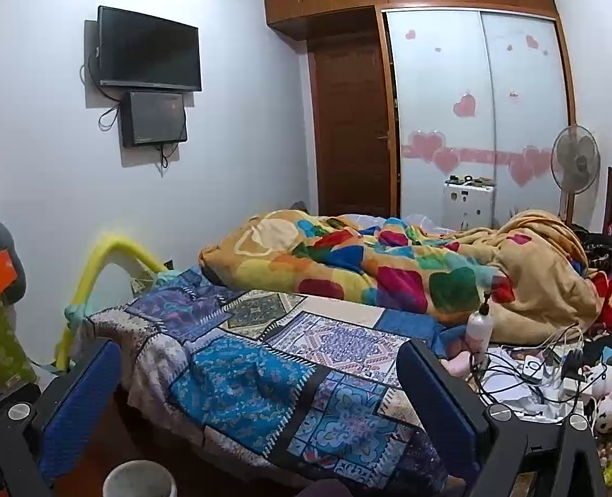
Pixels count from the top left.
Which is at a greater distance from the camera, pixel (407,85) or pixel (271,473)?
Pixel (407,85)
please estimate depth for pixel (466,18)
(Unit: cm) Roughly is fine.
About 186 cm
Which one is more in the foreground, pixel (296,371) or pixel (154,119)?
Pixel (296,371)
How far is pixel (177,89) from me, looking through this camera, in cm? Roughly is fine.
About 157 cm
distance from pixel (466,206) to pixel (296,371), in cm? Roughly is fine.
About 184 cm
